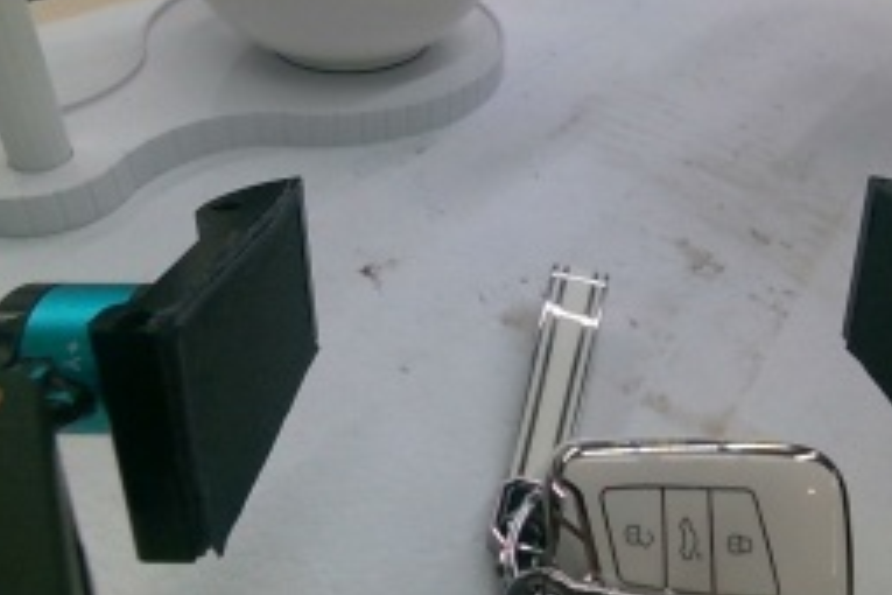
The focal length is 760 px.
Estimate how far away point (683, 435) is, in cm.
20.8
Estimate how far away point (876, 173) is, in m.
0.329
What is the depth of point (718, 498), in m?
0.163
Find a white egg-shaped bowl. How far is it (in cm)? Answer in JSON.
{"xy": [348, 15], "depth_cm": 28.8}
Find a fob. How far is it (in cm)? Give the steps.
Location: (708, 523)
Edges: (557, 537), (848, 537)
Apparent size = 848 - 557 = 291 px
True size ≈ 6.2 cm
Depth = focal length × true size / apparent size = 760 × 6.2 / 291 = 16.2 cm
